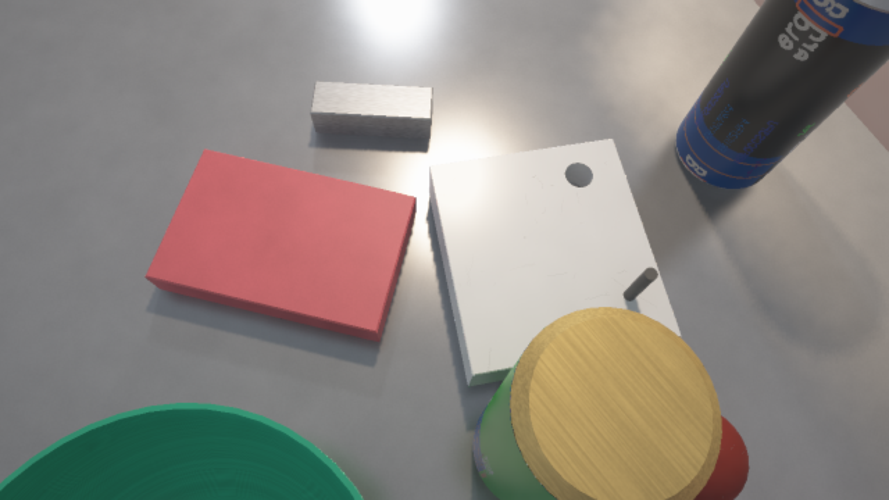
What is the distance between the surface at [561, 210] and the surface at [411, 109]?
97 millimeters

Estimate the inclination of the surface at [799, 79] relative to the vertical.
0°

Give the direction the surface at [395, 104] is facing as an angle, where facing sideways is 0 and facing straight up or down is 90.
90°

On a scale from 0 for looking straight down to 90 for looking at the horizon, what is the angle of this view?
23°

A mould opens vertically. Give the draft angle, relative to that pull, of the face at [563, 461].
90°

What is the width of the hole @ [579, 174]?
14 millimeters

